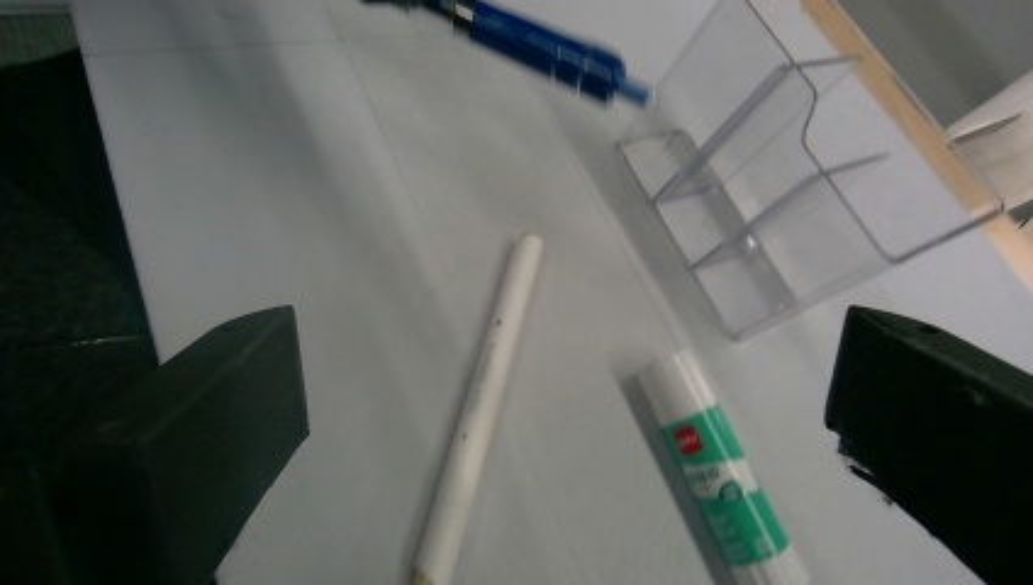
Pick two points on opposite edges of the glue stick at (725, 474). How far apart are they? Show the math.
Real size ≈ 2.5 cm
Opposite edges: (690, 493), (748, 463)
Size in pixels = √((748 − 690)² + (493 − 463)²) = 65 px
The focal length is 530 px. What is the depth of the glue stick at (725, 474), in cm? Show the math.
Distance from the camera = focal length × real size / size in pixels = 530 × 2.5 / 65 = 20.4 cm
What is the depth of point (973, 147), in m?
1.725
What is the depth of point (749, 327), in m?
0.260
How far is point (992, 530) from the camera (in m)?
0.063
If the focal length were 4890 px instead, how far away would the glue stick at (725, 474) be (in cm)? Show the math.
Distance from the camera = focal length × real size / size in pixels = 4890 × 2.5 / 65 = 188.1 cm
